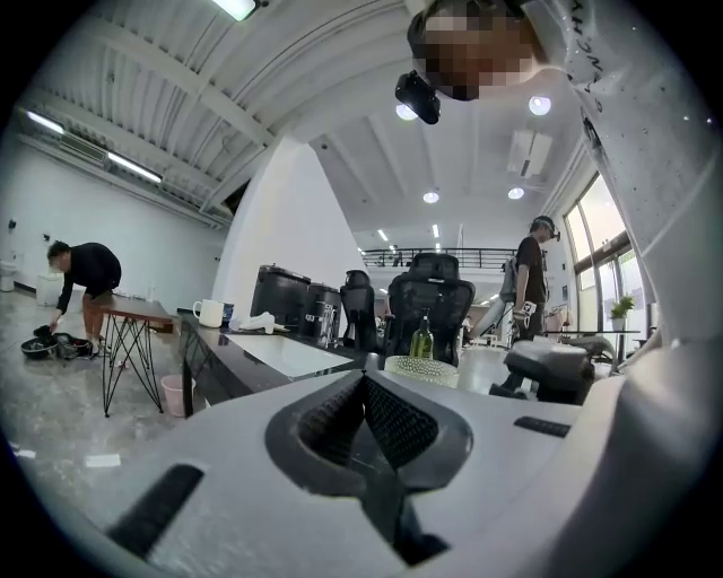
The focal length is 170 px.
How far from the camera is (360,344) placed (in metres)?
1.59
